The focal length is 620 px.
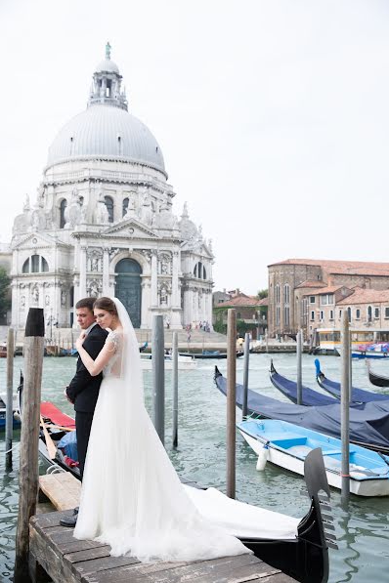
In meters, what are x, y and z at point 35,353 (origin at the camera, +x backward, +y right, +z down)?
(-3.95, -1.02, 0.40)

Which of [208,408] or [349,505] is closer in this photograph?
[349,505]

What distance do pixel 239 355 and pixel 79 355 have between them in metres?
26.1

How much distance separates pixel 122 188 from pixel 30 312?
36.3m

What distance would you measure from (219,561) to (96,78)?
45.9 metres

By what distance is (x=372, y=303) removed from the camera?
3881 cm

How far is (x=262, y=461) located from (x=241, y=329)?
4581 cm

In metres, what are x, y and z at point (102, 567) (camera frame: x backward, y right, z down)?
(-2.89, -0.43, 1.30)

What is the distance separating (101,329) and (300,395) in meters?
8.31

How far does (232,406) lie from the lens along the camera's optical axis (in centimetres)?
521

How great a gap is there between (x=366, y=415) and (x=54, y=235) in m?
32.0

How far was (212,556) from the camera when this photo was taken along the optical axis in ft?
9.70

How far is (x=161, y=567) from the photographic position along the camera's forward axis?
9.35 feet

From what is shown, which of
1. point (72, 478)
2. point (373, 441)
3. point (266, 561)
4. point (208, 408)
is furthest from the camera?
point (208, 408)

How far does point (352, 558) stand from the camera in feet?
15.2

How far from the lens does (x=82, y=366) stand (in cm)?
337

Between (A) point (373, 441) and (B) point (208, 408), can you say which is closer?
(A) point (373, 441)

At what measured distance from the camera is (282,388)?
38.6ft

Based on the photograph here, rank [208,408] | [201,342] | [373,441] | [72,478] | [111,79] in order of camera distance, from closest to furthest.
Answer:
[72,478]
[373,441]
[208,408]
[201,342]
[111,79]

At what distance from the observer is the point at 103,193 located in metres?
38.9

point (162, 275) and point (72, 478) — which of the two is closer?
point (72, 478)

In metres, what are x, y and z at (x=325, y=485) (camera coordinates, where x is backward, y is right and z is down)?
(-3.40, 0.73, 1.08)

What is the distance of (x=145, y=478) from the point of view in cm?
321
